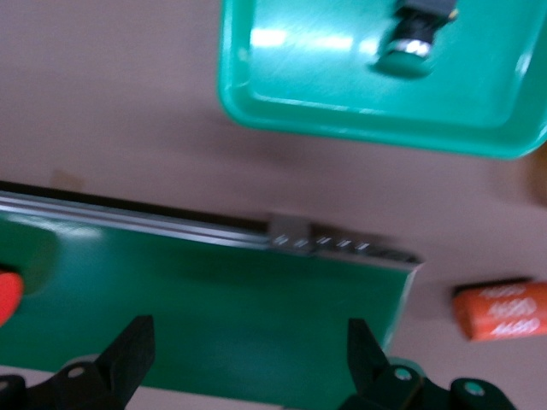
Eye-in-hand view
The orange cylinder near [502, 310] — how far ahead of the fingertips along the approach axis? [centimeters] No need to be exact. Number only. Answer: 13
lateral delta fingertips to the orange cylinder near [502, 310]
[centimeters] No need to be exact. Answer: 22 right
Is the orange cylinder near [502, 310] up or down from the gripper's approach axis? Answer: down
